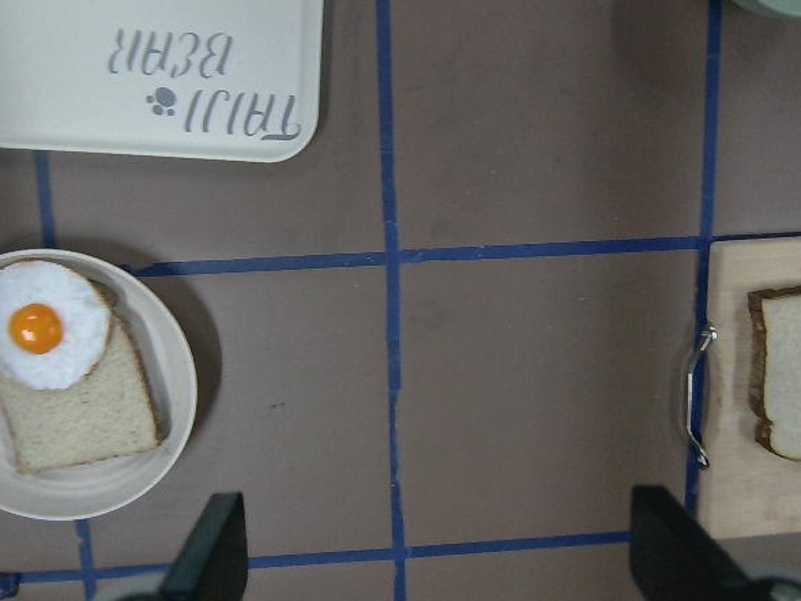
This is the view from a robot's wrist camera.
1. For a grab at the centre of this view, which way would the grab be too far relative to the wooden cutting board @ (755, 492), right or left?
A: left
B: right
A: left
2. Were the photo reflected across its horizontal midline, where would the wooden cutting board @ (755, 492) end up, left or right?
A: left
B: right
B: right
